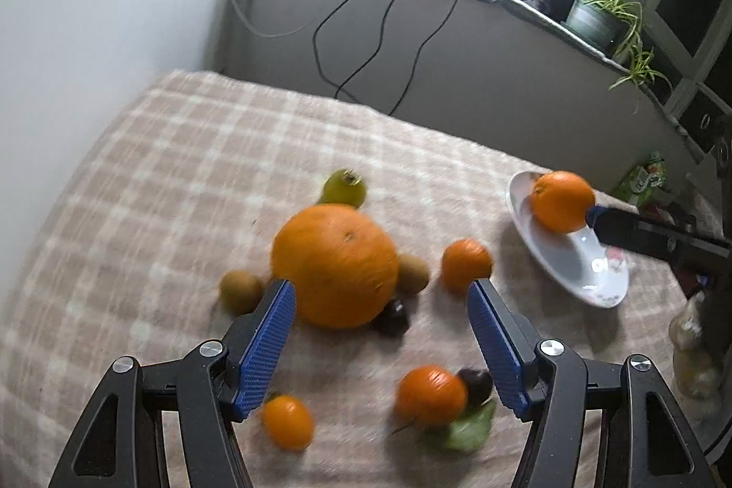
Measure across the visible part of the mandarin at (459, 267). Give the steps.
Physical span ≈ 4.2 cm
Edges: (440, 283), (486, 247)
Apparent span = √((486 - 440)² + (283 - 247)²) = 58 px
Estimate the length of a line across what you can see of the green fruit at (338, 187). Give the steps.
Physical span ≈ 3.4 cm
Edges: (323, 185), (366, 191)
Apparent span = √((366 - 323)² + (191 - 185)²) = 43 px
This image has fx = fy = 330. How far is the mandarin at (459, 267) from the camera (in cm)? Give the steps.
Distance from the camera = focal length × physical span / apparent span = 330 × 4.2 / 58 = 23.9 cm
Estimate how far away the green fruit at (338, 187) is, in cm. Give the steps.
Distance from the camera = focal length × physical span / apparent span = 330 × 3.4 / 43 = 26.1 cm
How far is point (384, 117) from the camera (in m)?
0.375
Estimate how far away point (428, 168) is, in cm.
33.4
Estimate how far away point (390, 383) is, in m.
0.170
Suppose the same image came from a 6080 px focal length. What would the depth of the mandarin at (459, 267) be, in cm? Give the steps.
Distance from the camera = focal length × physical span / apparent span = 6080 × 4.2 / 58 = 440.3 cm
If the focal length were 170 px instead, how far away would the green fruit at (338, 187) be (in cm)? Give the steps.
Distance from the camera = focal length × physical span / apparent span = 170 × 3.4 / 43 = 13.4 cm
